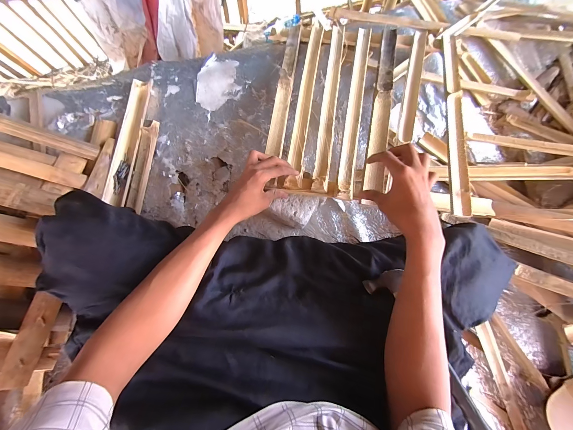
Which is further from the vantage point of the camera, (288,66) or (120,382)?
(288,66)

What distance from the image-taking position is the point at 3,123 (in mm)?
502

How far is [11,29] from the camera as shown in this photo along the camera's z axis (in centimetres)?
112.5

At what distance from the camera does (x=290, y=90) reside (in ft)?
1.981

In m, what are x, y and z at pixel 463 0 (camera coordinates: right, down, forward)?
(0.515, -0.624, 0.702)

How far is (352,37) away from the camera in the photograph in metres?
0.680

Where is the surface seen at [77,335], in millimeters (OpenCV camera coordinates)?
(-313, 180, 362)

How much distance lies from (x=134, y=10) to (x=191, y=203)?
0.937 m

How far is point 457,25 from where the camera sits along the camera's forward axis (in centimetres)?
65.6

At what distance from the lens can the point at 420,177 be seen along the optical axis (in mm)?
370

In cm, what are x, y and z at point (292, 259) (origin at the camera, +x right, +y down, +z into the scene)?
(1.3, 8.8, 48.3)

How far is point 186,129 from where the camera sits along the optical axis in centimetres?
64.0

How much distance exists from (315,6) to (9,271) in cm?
158.7

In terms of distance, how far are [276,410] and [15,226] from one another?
0.593m

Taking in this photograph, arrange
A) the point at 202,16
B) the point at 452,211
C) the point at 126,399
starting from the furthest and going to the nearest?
1. the point at 202,16
2. the point at 452,211
3. the point at 126,399

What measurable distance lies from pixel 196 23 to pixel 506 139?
1.270 meters

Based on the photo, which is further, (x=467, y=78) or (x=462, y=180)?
(x=467, y=78)

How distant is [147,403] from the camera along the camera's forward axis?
332 millimetres

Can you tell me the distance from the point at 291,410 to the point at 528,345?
535mm

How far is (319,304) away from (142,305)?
0.889 ft

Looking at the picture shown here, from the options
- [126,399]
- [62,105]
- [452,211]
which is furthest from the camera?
[62,105]

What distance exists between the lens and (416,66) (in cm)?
60.3

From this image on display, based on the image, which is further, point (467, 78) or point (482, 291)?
point (467, 78)
